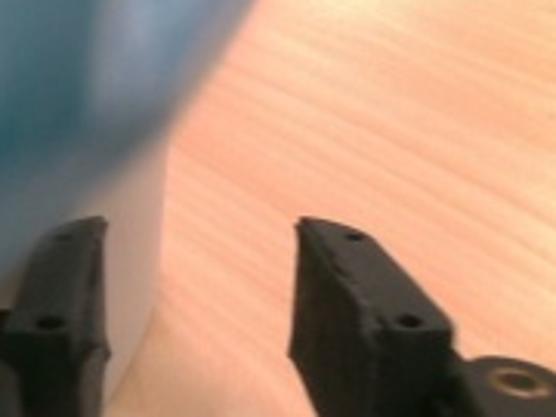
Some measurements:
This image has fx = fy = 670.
Between the surface at (152,257) and the surface at (433,125), the more distant from the lens is the surface at (433,125).
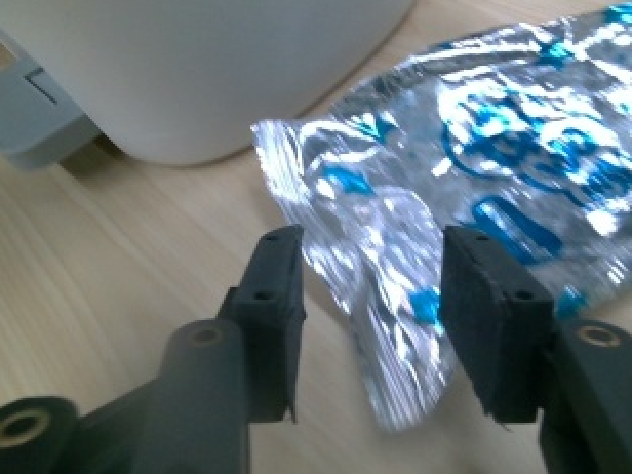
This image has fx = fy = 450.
Between the surface at (507,48) and the surface at (520,335), the more distant from the lens is the surface at (507,48).
